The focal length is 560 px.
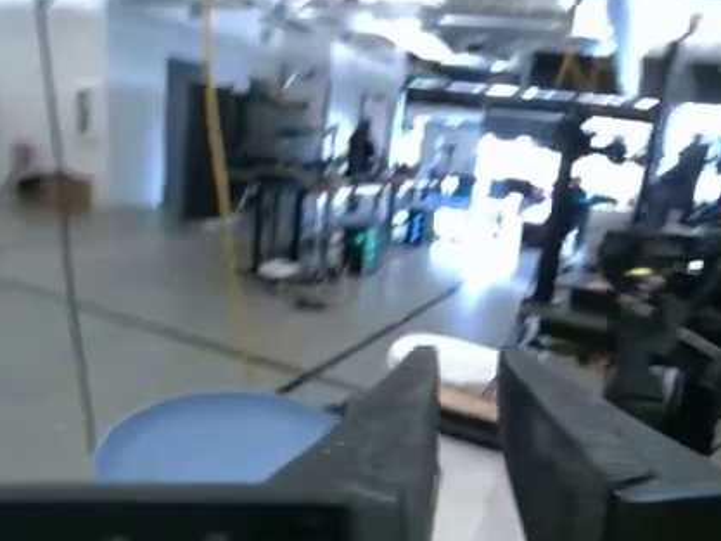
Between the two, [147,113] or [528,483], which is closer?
[528,483]

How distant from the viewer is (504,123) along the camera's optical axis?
5.03 meters

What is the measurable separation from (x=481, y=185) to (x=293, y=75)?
2.06 metres

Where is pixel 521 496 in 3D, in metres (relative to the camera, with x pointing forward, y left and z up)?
(0.086, -0.026, -0.036)

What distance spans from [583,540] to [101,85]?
6.36m

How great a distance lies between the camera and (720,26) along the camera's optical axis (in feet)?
13.93

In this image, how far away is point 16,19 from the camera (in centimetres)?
530.5

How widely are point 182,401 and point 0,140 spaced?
5957mm

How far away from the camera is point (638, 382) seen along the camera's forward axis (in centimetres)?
77.6

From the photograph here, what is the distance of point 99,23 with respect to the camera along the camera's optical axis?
5539 mm

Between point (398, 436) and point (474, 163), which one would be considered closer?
point (398, 436)

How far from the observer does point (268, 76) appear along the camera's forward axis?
5381 mm

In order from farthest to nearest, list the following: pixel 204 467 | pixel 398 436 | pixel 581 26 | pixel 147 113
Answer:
pixel 147 113 → pixel 581 26 → pixel 204 467 → pixel 398 436

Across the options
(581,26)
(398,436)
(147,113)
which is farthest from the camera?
(147,113)

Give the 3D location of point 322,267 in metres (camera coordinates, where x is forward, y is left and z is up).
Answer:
(5.274, 0.338, 0.029)

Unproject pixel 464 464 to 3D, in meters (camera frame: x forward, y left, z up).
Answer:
(0.820, -0.156, -0.290)

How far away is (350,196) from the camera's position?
5.40 meters

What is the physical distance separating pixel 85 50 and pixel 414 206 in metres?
3.41

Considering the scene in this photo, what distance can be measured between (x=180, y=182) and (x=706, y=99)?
4908mm

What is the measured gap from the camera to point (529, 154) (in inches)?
197.24

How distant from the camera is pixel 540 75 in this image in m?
5.00

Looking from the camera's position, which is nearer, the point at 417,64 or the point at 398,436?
the point at 398,436

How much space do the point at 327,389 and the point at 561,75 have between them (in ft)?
11.97
